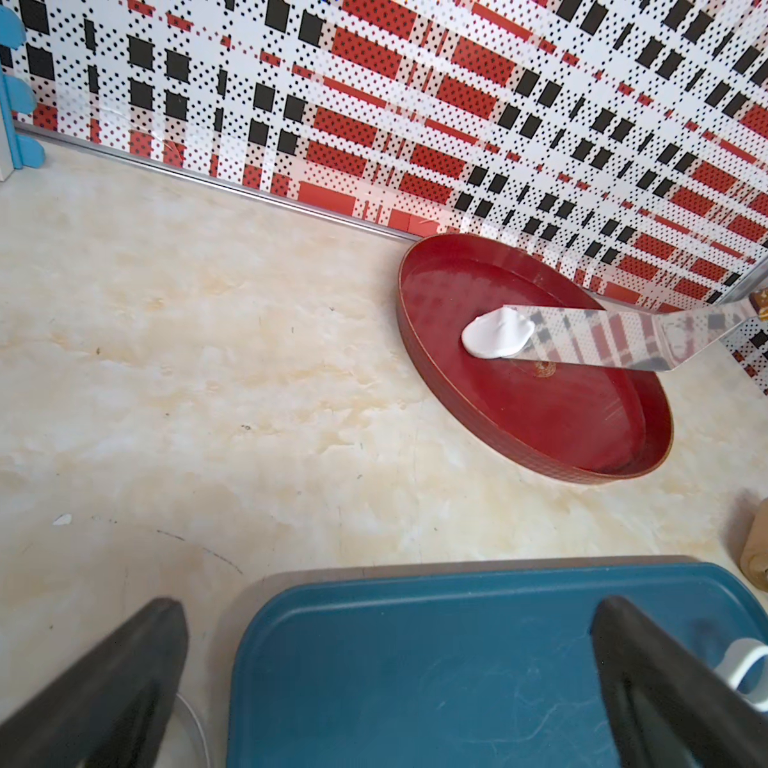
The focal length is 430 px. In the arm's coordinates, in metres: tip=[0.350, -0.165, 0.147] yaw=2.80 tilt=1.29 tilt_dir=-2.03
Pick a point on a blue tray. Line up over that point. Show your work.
Blue tray: at (430, 670)
Where the gripper would land: (270, 731)
Offset right in the picture ≈ 0.074 m
Offset up in the picture ≈ 0.026 m
Picture right, in the arm's axes = (cos(yaw), sin(yaw)) = (cos(2.80), sin(2.80)) = (-0.942, 0.335)
Picture up, in the arm's axes = (-sin(yaw), cos(yaw)) = (-0.335, -0.942)
Move = offset right × picture right + offset up × picture up = 0.074 × (-0.942, 0.335) + 0.026 × (-0.335, -0.942) = (-0.078, 0.000) m
New position = tip + move = (0.350, -0.165) + (-0.078, 0.000) = (0.272, -0.165) m
Distance to move = √((-0.078)² + 0.000²) = 0.078 m
Lined up before the move (within 0.02 m)? 0.078 ≥ 0.02, so no
